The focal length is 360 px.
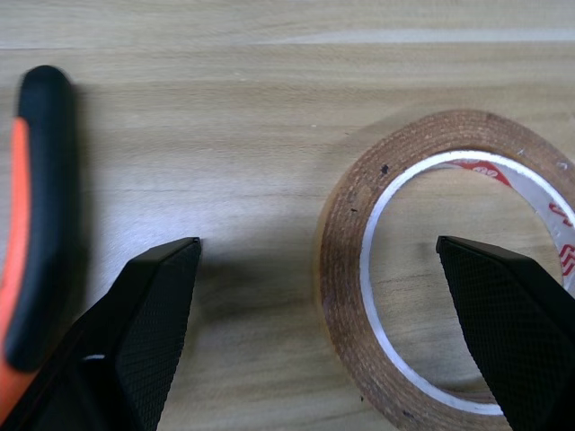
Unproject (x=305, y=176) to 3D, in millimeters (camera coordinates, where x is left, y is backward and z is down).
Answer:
(-7, -118, -13)

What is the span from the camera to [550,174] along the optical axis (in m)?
0.128

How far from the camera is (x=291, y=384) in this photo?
105 millimetres

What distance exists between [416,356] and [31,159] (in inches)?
4.99

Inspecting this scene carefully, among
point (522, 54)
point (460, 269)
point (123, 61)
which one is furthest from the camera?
point (522, 54)

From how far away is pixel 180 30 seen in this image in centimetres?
12.0

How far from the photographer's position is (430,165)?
0.396ft

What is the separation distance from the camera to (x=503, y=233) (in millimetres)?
128

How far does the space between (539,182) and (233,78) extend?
4.57 inches

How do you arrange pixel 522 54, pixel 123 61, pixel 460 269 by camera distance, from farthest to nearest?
1. pixel 522 54
2. pixel 123 61
3. pixel 460 269

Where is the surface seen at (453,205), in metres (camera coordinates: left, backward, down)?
(-0.061, -0.126, -0.004)

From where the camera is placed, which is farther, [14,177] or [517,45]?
[517,45]

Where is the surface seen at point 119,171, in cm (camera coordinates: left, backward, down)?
(5.1, -10.8, -1.4)

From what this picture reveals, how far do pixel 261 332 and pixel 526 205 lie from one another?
4.28 inches

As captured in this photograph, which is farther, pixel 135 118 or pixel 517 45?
pixel 517 45

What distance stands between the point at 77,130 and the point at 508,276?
123 mm

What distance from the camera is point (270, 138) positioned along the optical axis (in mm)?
119

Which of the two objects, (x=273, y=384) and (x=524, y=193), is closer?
(x=273, y=384)

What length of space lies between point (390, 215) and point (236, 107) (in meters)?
0.064

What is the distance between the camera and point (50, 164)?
0.095m

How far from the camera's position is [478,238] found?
12.5cm

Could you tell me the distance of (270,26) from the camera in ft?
0.410

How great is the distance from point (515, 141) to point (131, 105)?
13.7 cm
